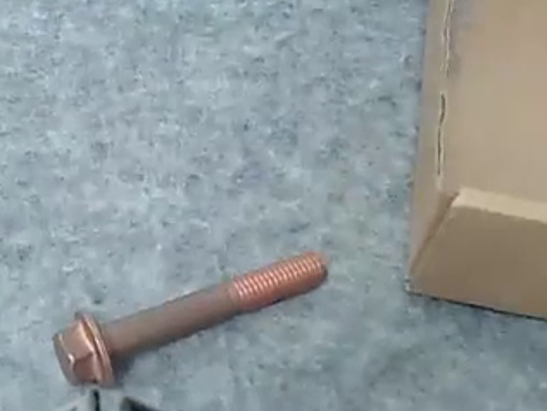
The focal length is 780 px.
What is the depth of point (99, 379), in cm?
18.2
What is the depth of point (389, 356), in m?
0.20
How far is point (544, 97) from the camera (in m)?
0.25
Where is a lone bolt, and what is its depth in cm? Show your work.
Pixel: (192, 311)
Endpoints: (59, 360), (311, 291)
Size in pixels = sqrt((311 - 59)**2 + (360 - 291)**2) = 261 px
True size ~ 6.7 cm
Depth = focal length * true size / size in pixels = 780 * 6.7 / 261 = 20.0 cm
